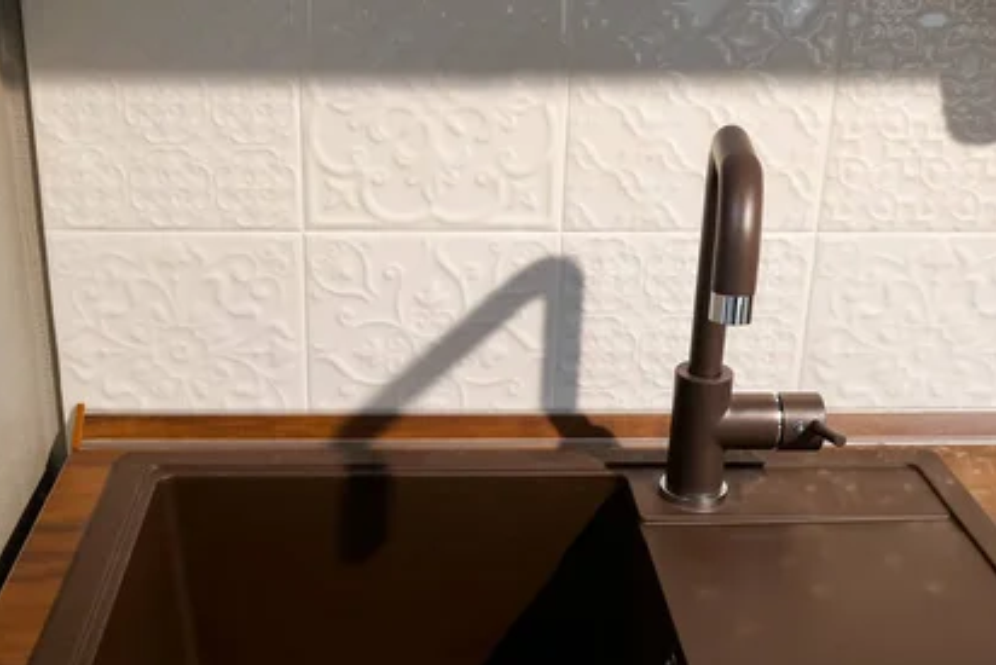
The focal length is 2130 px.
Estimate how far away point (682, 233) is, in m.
1.524
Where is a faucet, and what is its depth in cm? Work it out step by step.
Position in the image: (709, 325)
Opposite edges: (724, 499), (733, 126)
Apparent span = sqrt((733 - 724)^2 + (499 - 126)^2) = 373 px
True span: about 24.8 cm
Depth = focal length * true span / apparent span = 2130 * 24.8 / 373 = 141.6 cm
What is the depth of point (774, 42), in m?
1.478
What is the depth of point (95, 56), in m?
1.448
